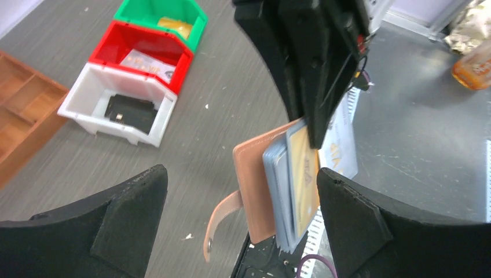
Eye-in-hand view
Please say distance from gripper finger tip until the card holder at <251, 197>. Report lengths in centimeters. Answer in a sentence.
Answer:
The distance from the fingertips to the card holder at <251, 197> is 5.1 centimeters.
